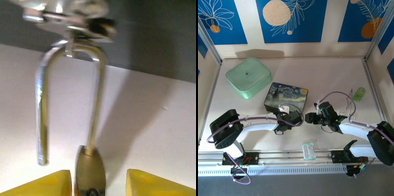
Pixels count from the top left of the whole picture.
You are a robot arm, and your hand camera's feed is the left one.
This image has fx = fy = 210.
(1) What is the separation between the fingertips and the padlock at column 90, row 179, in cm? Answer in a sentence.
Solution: The Euclidean distance from the gripper fingertips to the padlock at column 90, row 179 is 0.3 centimetres.
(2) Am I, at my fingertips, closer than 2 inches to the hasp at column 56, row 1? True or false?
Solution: false
